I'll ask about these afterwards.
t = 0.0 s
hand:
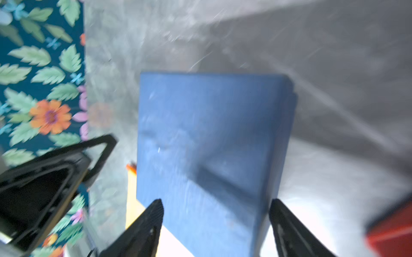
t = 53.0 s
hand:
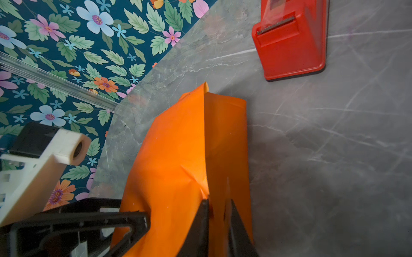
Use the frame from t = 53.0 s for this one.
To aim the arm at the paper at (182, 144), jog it 1.1 in to the left and 0.6 in up.
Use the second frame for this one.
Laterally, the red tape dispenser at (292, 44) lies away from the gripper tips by 2.7 in to the right.
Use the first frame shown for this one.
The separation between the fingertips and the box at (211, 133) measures 1.8 in.
